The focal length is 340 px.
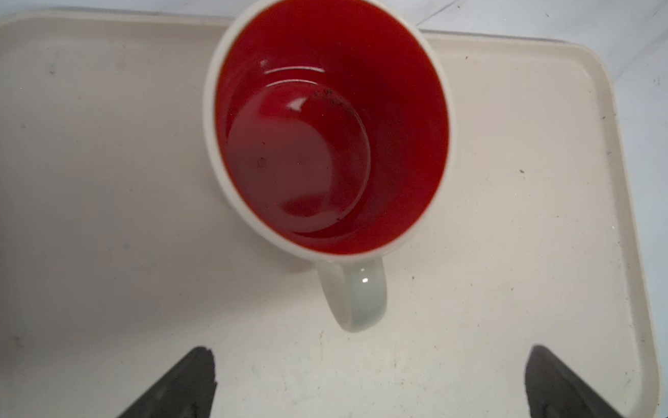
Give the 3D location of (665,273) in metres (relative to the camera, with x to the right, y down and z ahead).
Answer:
(0.284, 0.052, 0.270)

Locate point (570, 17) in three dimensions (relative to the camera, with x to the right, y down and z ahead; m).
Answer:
(0.194, -0.147, 0.249)

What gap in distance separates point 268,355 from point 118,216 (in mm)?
91

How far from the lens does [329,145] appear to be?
7.18 inches

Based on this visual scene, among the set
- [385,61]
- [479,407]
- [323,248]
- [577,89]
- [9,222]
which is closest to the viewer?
[323,248]

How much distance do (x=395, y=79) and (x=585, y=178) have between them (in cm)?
20.0

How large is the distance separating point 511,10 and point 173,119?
238 millimetres

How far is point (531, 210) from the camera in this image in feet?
0.747

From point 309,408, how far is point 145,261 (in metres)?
0.103

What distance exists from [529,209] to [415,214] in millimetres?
153

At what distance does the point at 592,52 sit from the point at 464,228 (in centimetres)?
17.2

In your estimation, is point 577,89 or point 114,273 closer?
point 114,273

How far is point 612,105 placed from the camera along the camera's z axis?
24.1 centimetres

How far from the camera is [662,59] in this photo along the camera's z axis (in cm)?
28.1

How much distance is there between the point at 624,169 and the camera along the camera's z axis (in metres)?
0.243

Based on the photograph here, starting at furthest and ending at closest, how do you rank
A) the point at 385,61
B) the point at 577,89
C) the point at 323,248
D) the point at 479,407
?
the point at 577,89 → the point at 479,407 → the point at 385,61 → the point at 323,248

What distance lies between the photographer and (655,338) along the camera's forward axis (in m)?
0.250

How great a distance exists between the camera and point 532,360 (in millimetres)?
92

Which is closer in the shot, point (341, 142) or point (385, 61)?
point (385, 61)

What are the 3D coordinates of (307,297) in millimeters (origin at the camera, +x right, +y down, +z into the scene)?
(-13, 42, 185)

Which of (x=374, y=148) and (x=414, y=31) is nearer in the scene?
(x=414, y=31)

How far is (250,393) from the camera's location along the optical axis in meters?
0.177

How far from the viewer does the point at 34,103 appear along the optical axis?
15.5 cm
